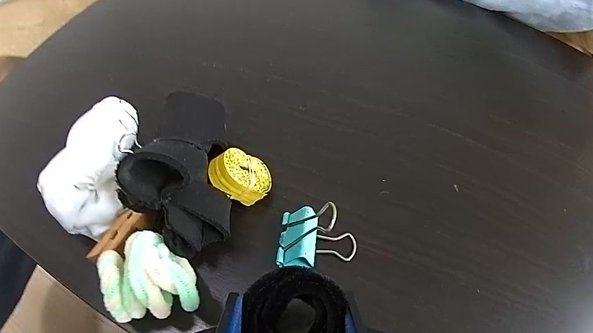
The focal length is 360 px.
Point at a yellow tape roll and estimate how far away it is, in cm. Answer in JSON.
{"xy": [239, 177], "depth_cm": 15.4}
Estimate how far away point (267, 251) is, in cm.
15.8
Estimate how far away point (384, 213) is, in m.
0.17
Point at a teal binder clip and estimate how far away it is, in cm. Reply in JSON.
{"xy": [300, 235], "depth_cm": 15.0}
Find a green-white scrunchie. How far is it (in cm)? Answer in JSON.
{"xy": [143, 281], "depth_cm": 12.3}
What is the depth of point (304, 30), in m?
0.25
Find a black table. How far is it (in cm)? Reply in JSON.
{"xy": [405, 84], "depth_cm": 21.4}
